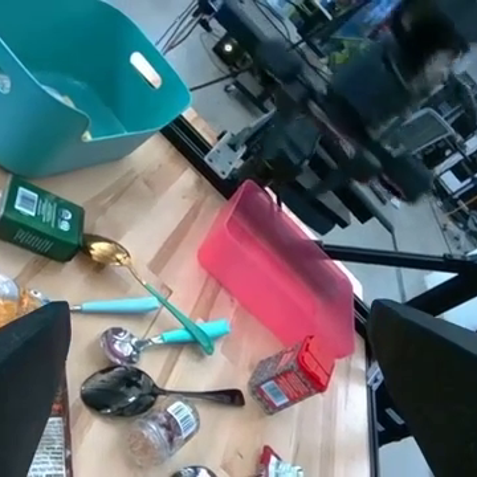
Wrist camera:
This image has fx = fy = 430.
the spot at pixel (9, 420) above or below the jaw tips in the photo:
below
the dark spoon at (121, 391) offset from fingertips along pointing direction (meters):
0.211
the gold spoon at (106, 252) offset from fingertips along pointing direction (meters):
0.323
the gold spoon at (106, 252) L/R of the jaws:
left
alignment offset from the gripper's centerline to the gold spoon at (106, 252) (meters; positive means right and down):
-0.091, 0.108
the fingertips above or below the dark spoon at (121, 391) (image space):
above
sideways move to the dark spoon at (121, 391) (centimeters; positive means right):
-6.5
